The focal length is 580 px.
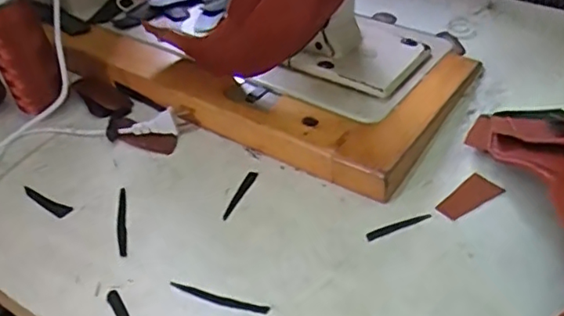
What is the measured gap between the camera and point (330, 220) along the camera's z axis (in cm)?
44.5

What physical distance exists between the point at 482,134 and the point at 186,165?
0.255m

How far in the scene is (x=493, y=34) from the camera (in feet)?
2.039

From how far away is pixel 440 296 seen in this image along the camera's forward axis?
15.50 inches

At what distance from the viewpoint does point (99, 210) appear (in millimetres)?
466

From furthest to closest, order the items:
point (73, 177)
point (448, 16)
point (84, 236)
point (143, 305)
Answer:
point (448, 16) → point (73, 177) → point (84, 236) → point (143, 305)

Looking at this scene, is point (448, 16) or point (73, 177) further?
point (448, 16)

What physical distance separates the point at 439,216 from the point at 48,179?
0.323 meters

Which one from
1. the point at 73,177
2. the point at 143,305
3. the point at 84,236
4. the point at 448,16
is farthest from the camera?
the point at 448,16

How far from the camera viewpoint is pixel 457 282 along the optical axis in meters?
0.400

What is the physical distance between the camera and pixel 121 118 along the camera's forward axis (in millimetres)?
548

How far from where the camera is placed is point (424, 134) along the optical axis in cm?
49.6

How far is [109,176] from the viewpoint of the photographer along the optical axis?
0.492m

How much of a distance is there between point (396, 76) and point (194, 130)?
0.194m

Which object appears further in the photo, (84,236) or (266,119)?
(266,119)

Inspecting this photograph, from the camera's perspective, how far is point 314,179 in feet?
1.561

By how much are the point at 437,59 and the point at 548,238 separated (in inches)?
8.85

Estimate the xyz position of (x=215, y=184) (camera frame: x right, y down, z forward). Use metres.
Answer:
(-0.055, 0.022, 0.481)

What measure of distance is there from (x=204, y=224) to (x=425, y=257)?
16.7 cm

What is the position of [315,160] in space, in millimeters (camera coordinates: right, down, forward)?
(27, 2, 465)

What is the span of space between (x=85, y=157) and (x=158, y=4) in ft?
0.794

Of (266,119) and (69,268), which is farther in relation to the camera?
(266,119)

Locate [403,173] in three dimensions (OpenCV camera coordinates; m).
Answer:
(0.099, 0.012, 0.472)
